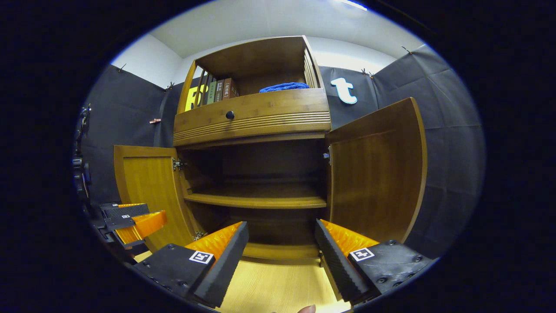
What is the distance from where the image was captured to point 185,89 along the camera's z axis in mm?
437

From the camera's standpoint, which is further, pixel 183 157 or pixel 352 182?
pixel 183 157

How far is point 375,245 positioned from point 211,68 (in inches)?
37.16

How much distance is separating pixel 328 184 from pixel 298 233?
17.84 inches

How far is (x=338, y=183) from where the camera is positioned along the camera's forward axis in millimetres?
306

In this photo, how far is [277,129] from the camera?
0.37m

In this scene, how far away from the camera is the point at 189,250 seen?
0.207 ft

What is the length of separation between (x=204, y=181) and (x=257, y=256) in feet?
1.54

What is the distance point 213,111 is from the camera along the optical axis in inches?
15.42

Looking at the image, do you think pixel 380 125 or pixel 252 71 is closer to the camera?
pixel 380 125

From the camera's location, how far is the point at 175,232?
1.123 ft

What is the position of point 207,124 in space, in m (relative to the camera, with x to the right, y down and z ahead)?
(-0.230, -0.131, 0.394)

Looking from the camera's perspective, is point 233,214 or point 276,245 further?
point 233,214

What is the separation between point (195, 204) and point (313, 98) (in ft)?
2.16

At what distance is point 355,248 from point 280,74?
97.8 cm

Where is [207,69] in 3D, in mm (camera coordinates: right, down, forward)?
(-411, -590, 564)

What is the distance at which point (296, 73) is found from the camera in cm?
74.4

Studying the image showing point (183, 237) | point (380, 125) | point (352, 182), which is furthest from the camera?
point (183, 237)

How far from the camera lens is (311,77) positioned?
0.50 meters

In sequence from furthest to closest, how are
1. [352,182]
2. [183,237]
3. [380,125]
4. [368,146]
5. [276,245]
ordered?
[276,245] > [183,237] > [352,182] > [368,146] > [380,125]

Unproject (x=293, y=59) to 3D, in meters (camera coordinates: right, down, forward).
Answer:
(0.080, -0.639, 0.586)

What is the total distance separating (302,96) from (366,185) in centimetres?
31.6

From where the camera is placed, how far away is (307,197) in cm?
46.3
